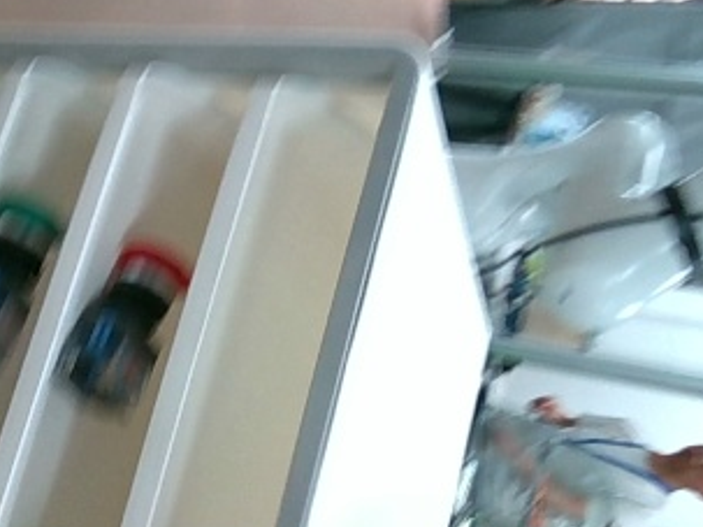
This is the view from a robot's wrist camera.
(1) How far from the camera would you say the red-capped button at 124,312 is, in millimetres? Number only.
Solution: 399
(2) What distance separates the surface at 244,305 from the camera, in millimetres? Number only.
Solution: 378
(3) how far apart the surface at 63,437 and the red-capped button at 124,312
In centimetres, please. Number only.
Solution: 6.3
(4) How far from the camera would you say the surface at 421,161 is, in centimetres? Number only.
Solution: 40.2
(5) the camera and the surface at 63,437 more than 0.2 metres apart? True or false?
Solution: True.
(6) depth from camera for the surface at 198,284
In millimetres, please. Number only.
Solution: 371
